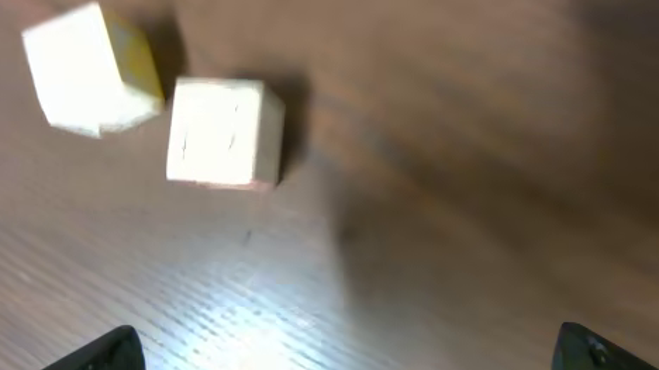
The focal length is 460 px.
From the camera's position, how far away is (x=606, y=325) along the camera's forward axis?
0.149 meters

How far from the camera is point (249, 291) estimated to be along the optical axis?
169mm

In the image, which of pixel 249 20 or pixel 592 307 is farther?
pixel 249 20

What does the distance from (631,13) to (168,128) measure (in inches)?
6.85

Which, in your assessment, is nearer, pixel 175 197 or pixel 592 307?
pixel 592 307

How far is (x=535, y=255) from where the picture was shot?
0.154 meters

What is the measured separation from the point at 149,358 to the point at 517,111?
16.3 centimetres

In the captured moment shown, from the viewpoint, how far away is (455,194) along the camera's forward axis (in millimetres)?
161

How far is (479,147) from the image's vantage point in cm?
16.1

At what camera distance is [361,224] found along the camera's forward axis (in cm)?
16.5

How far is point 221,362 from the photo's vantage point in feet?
0.551

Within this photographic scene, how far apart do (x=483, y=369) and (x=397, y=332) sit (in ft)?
0.103

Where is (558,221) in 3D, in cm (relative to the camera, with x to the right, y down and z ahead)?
(7.9, 1.3, 15.4)

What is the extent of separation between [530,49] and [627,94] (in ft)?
0.119

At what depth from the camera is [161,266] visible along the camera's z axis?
175mm

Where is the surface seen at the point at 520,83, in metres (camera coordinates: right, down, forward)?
(0.068, -0.036, 0.161)

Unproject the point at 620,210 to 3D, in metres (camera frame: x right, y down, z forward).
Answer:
(0.099, 0.009, 0.152)

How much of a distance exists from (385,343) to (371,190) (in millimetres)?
55

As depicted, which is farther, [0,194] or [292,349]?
[0,194]

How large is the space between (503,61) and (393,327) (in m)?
0.102

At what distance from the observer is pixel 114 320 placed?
0.176 m
